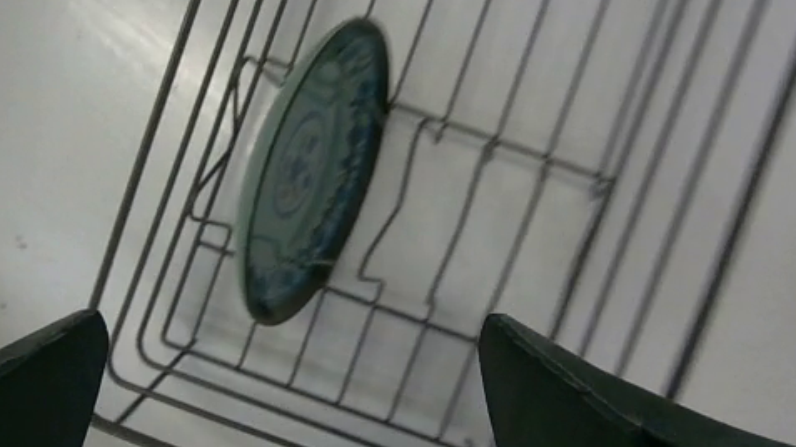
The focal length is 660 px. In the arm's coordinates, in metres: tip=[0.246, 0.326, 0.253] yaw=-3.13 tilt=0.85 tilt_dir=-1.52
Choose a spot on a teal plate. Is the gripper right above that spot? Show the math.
Teal plate: at (309, 172)
Spot straight below the gripper: (324, 269)
Gap right in the image ≈ -0.005 m
Gap up in the image ≈ 0.049 m
Image right, in the arm's axes = (cos(yaw), sin(yaw)) = (cos(-3.13), sin(-3.13)) = (-1.000, -0.012)
Image up, in the arm's axes = (-sin(yaw), cos(yaw)) = (0.012, -1.000)
Move = gap right · image right + gap up · image up = -0.005 · (-1.000, -0.012) + 0.049 · (0.012, -1.000) = (0.006, -0.049) m
New position = tip + move = (0.246, 0.326) + (0.006, -0.049) = (0.252, 0.277) m
Distance to move = √(0.006² + (-0.049)²) = 0.049 m
Lined up (within 0.02 m)? 0.049 ≥ 0.02, so no
